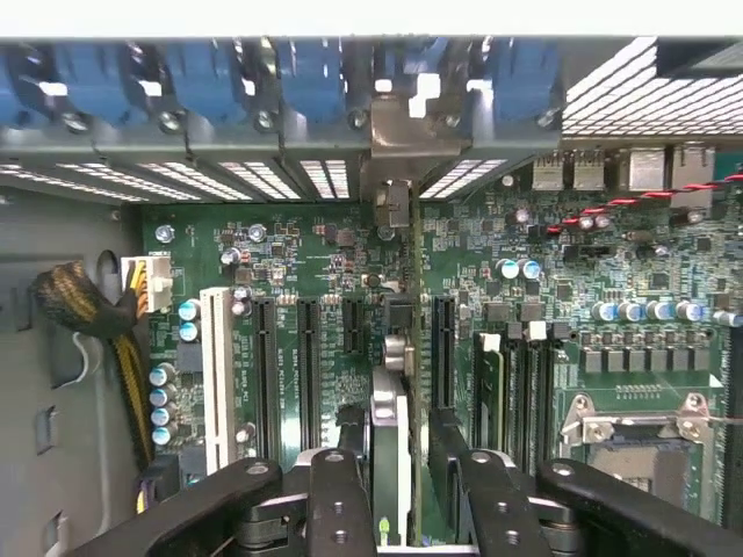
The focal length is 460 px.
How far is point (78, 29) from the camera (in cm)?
5.7
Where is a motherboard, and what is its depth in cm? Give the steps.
Position in the image: (574, 310)
Endpoints: (150, 375), (728, 339)
Span in the image = √((728 − 150)² + (375 − 339)²) = 579 px
Actual span ≈ 27.1 cm
Depth = focal length × actual span / span in the image = 460 × 27.1 / 579 = 21.5 cm
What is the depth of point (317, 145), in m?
0.100
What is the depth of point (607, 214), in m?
0.209
